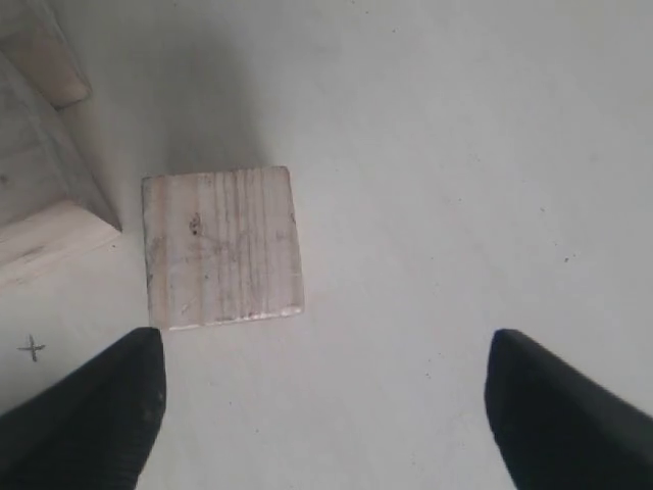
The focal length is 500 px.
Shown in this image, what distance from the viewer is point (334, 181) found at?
8.76 inches

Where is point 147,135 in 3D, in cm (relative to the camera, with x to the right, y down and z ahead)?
(-7.6, -3.9, 21.7)

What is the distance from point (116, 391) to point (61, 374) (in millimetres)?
122

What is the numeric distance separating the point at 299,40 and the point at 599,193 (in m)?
0.157

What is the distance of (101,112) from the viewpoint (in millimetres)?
217

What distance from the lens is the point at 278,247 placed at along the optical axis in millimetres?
161

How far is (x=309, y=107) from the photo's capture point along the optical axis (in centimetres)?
22.8

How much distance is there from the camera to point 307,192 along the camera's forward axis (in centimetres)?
22.0

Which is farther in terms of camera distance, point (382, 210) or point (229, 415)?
point (382, 210)

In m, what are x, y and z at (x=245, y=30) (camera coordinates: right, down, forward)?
(-0.036, -0.090, 0.231)

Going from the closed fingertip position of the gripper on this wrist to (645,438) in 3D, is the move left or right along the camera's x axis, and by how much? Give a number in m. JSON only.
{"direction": "right", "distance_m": 0.047}

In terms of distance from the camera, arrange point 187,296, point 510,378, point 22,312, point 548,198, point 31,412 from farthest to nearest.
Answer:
1. point 548,198
2. point 22,312
3. point 187,296
4. point 510,378
5. point 31,412

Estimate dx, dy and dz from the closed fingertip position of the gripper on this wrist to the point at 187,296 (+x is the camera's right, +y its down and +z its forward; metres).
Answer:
(-0.042, -0.010, 0.036)

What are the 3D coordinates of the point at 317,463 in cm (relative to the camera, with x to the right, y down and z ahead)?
(-0.3, 9.3, 19.9)

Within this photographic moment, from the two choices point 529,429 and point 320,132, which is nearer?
point 529,429

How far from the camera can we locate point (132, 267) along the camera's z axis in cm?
20.5

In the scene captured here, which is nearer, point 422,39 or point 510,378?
point 510,378

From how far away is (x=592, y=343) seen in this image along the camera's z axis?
0.222 meters

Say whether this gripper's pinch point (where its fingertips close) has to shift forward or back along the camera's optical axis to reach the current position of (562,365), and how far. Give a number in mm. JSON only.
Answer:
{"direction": "back", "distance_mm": 22}

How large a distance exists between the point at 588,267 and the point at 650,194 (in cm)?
5.0

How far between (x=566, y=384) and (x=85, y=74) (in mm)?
216

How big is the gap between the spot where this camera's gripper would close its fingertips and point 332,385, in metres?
0.091

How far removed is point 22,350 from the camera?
0.195 m

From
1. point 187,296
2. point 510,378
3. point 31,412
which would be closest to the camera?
point 31,412

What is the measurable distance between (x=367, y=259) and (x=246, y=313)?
76 mm

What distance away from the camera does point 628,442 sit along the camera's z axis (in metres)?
0.073

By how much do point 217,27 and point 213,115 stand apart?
43mm
